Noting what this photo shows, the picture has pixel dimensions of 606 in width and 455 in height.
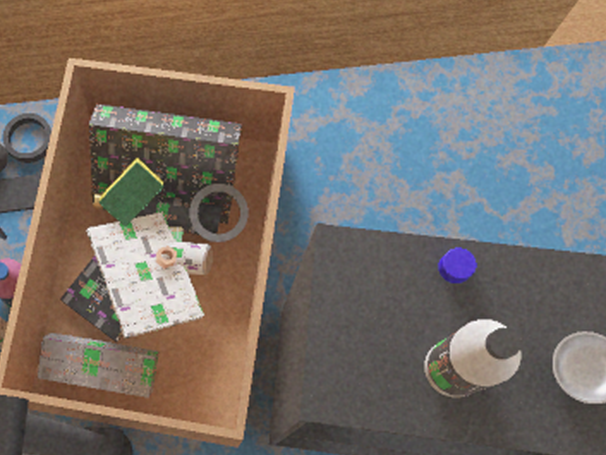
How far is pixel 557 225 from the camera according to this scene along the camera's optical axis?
1.685m

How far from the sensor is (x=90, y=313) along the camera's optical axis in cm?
150.8

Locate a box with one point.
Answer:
(165, 151)

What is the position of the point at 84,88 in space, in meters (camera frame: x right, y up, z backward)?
(-0.403, 0.260, -1.530)

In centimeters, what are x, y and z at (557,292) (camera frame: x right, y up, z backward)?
(29.7, -7.9, -108.5)

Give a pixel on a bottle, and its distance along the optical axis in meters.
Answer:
[472,359], 0.902 meters

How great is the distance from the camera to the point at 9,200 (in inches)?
62.12

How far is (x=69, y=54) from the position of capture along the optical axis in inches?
72.36

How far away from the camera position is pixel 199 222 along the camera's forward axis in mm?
1511

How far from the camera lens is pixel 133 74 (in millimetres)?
1460

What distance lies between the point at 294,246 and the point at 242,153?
0.691 ft

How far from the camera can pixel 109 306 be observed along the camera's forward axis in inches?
59.68

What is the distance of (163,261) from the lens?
141.5 cm

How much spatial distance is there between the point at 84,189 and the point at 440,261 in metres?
0.801
